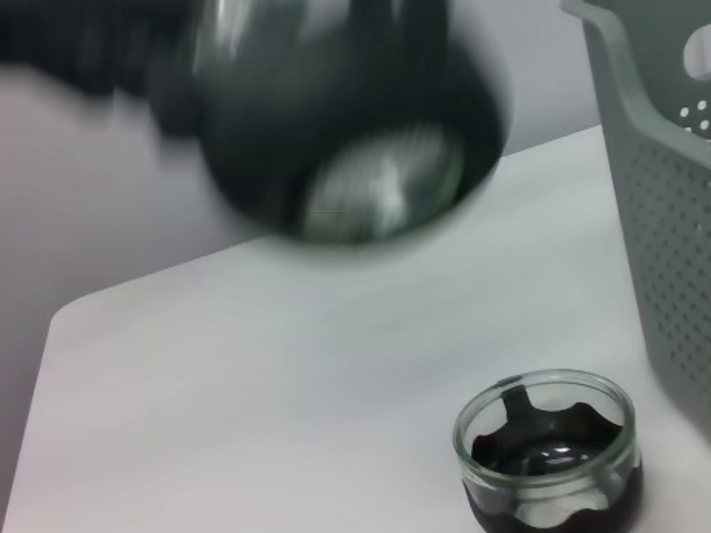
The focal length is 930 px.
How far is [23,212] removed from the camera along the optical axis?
77.7cm

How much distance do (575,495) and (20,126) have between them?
557mm

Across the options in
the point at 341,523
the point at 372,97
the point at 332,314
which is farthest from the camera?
the point at 332,314

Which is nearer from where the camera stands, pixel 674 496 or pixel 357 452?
pixel 674 496

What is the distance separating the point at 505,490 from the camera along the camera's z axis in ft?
1.182

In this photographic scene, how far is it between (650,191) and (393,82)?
5.27 inches

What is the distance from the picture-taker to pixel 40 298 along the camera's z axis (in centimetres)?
81.2

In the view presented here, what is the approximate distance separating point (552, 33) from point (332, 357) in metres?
0.378

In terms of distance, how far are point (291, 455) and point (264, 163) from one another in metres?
0.233

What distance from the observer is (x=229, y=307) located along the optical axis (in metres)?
0.671

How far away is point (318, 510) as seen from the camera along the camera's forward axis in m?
0.446

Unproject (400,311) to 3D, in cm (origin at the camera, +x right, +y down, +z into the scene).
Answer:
(2.8, 2.8, 59.3)

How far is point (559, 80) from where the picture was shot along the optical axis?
31.51 inches

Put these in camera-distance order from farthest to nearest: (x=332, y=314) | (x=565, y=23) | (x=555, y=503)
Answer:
(x=565, y=23) → (x=332, y=314) → (x=555, y=503)

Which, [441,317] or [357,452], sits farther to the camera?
[441,317]

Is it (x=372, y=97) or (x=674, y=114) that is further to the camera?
(x=674, y=114)

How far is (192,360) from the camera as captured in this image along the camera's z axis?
0.615 meters

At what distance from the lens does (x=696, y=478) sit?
39.0 cm

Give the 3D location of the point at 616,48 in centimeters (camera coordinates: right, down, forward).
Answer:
(10.0, -8.4, 35.0)

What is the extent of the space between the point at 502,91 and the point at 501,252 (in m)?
0.227

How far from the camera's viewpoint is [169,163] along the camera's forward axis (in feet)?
2.549

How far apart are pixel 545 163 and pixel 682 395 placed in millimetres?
347

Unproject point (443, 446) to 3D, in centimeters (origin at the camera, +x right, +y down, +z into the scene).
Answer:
(4.3, 8.9, 46.0)
